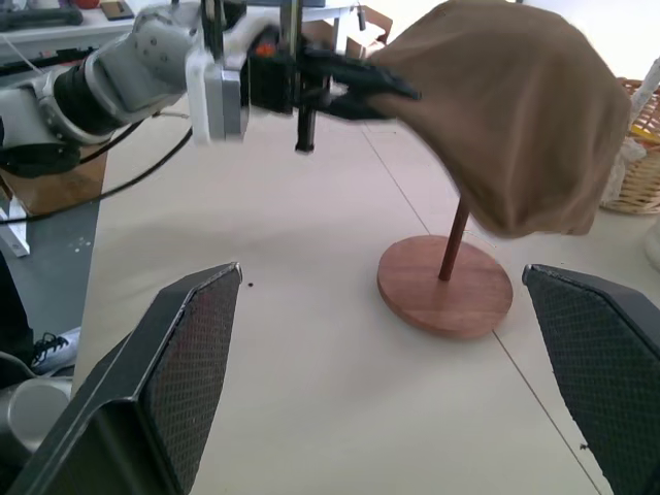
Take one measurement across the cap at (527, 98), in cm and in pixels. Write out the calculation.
Actual span: about 13.1 cm
Edge pixels: (447, 173), (589, 42)
Span in pixels = sqrt((589 - 447)^2 + (173 - 42)^2) = 193 px
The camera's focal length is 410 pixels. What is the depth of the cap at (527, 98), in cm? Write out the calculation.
Depth = focal length * actual span / span in pixels = 410 * 13.1 / 193 = 27.8 cm
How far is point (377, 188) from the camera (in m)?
0.558
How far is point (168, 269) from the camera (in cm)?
43.2
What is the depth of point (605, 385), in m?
0.072
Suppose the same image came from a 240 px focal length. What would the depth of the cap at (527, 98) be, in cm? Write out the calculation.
Depth = focal length * actual span / span in pixels = 240 * 13.1 / 193 = 16.3 cm
